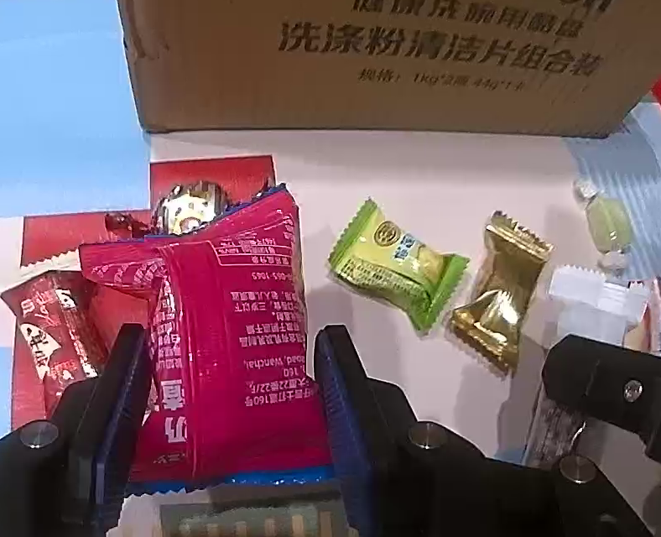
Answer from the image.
- the pink snack bag seen at <231, 334> camera range: 0.099 m
- the surface at <513, 443> z distance from camera: 0.169 m
- camera depth of the surface at <579, 22>: 0.159 m
- the surface at <403, 100> z distance from camera: 0.193 m
- the pink snack bag seen at <231, 334> to the surface at <526, 69> straight line: 0.157 m
- the surface at <80, 412> or the surface at <526, 69> farther away: the surface at <526, 69>
- d_depth(the surface at <426, 138>, the surface at <611, 341>): 0.080 m
